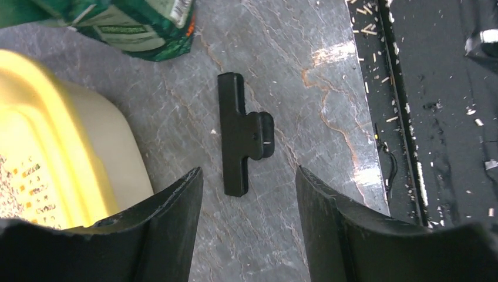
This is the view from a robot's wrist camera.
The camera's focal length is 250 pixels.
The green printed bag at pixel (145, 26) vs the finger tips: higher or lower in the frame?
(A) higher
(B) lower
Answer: A
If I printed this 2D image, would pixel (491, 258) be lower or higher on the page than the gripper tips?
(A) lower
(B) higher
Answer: A
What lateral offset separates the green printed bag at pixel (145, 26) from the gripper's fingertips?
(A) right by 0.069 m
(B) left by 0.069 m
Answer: B
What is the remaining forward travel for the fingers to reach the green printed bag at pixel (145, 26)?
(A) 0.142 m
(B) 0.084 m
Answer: B
